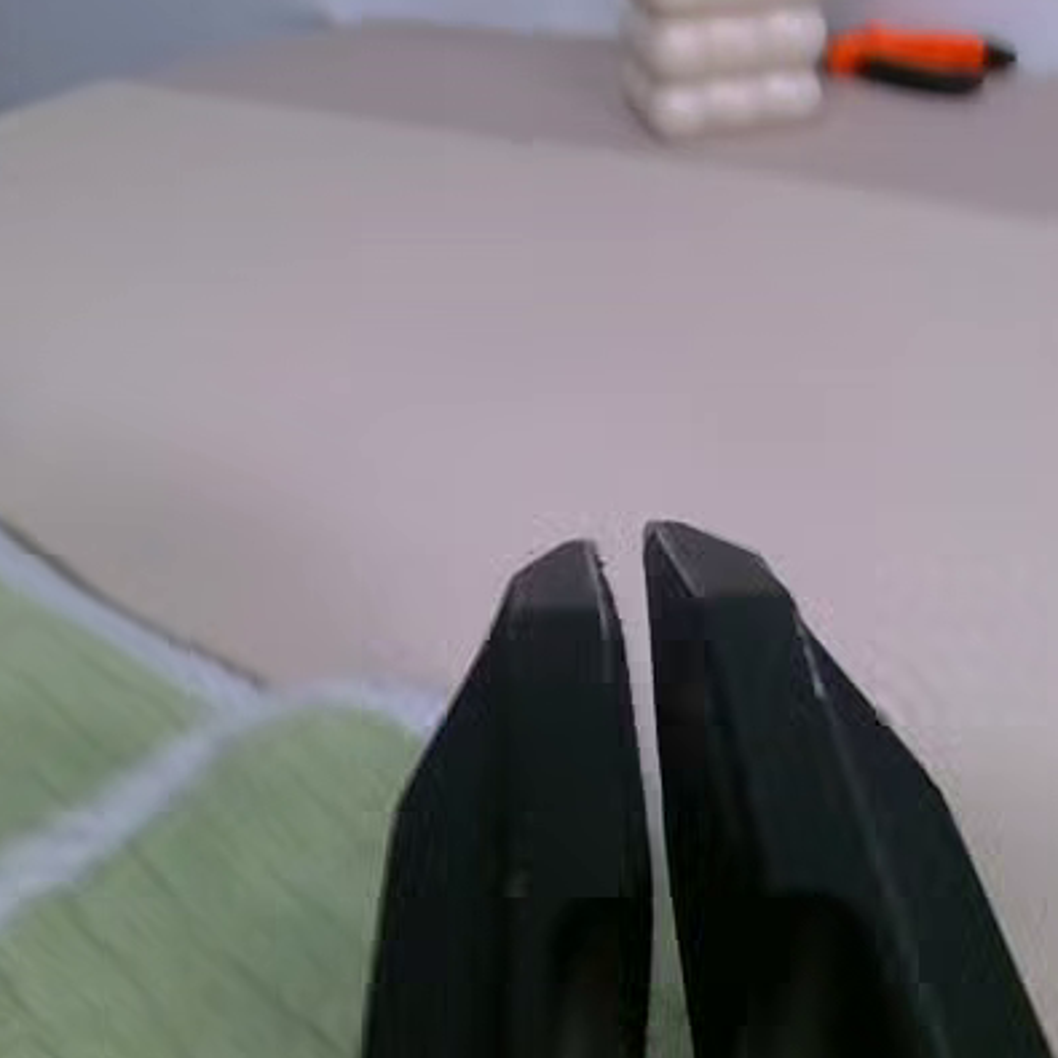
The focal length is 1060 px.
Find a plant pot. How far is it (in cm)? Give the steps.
Pixel: (727, 28)
Edge pixels: (624, 39), (824, 43)
Size in pixels = sqrt((824 - 624)^2 + (43 - 39)^2) = 200 px
True size ≈ 9.6 cm
Distance from the camera = focal length * true size / size in pixels = 1060 * 9.6 / 200 = 50.9 cm
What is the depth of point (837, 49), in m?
0.570
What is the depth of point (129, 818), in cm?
19.5
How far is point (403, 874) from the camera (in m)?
0.063
